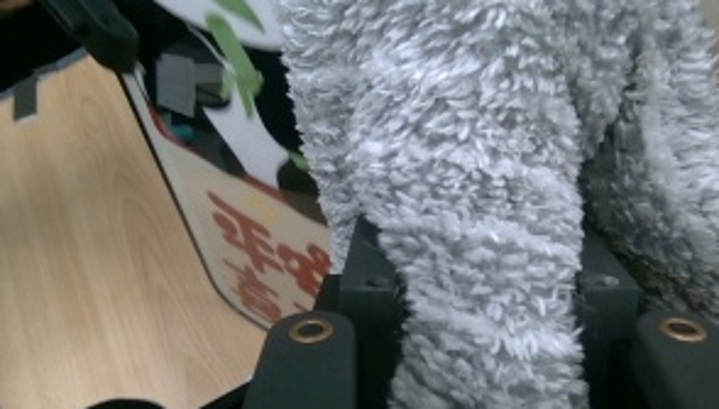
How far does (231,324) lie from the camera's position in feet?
1.223

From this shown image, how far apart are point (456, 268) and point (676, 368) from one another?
0.031m

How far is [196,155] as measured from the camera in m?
0.252

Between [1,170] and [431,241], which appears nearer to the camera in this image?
[431,241]

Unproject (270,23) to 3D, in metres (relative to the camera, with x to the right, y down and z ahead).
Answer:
(-0.026, -0.054, 0.165)

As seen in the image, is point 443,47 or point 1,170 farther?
point 1,170

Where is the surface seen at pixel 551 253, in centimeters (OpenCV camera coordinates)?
(2.8, 0.7, 7.4)

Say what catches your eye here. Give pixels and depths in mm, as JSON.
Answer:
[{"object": "cloth", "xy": [480, 206], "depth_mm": 75}]

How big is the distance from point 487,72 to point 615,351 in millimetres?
44

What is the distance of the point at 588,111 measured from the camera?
0.078 meters

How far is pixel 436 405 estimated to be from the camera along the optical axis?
74 mm

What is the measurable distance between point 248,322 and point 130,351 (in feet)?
0.278

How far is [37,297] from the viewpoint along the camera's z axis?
421 mm

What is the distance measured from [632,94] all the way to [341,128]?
0.046 m

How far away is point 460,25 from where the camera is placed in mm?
74

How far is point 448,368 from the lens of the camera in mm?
73

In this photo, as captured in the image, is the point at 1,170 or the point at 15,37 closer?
the point at 1,170

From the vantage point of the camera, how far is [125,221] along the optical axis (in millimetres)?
434
